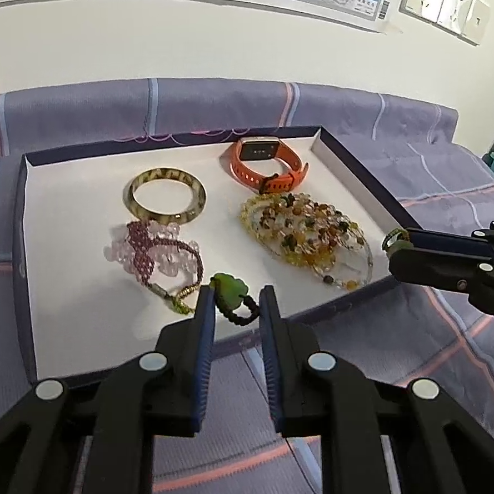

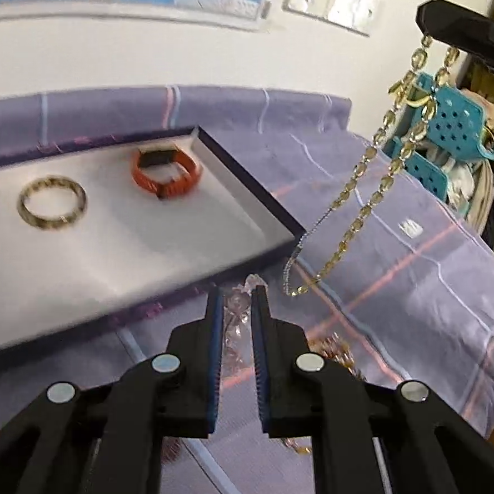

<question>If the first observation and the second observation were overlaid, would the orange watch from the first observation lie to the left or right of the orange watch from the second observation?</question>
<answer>right</answer>
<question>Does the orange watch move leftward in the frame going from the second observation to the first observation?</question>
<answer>no</answer>
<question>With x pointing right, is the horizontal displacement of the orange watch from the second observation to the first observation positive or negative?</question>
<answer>positive</answer>
